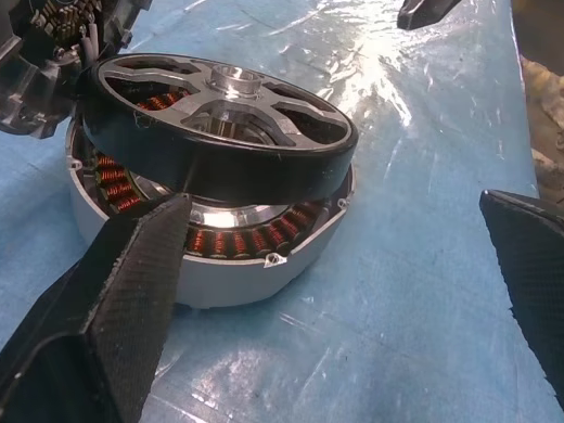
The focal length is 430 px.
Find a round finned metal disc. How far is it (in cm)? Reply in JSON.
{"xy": [212, 159], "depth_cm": 9.8}
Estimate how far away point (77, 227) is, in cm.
13.7
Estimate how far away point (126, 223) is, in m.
0.074
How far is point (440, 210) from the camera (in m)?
0.188
